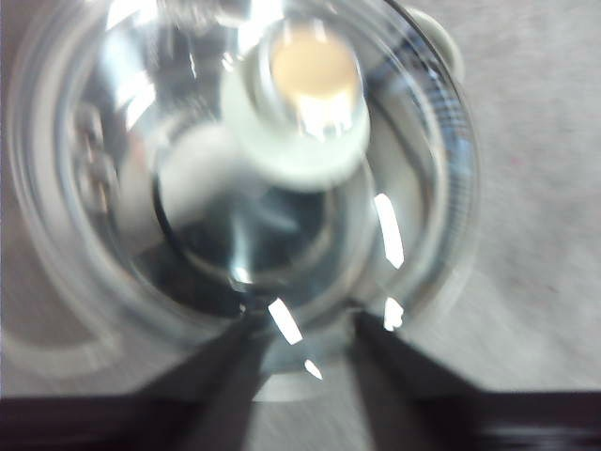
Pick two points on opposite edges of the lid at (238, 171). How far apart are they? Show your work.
Physical span ≈ 23.8 cm
Opposite edges: (14, 171), (474, 171)
Apparent span = 474 − 14 = 460 px
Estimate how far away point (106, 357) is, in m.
0.30
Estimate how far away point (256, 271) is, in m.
0.28
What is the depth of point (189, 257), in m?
0.26
